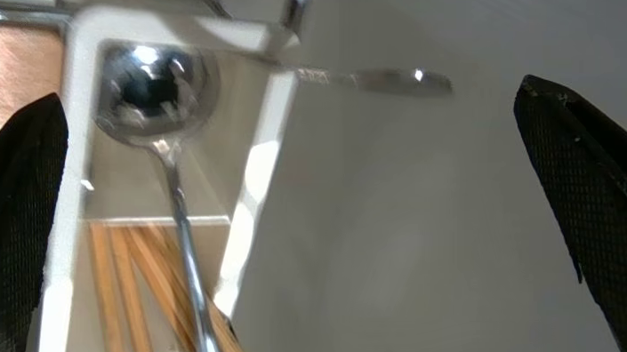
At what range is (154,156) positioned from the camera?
0.745 ft

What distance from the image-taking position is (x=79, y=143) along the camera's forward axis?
189mm

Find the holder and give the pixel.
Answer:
[80, 69]

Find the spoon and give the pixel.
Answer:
(156, 89)

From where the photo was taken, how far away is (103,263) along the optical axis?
0.255m

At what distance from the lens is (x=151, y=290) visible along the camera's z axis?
26.7 cm

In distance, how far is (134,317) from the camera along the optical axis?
25.4cm
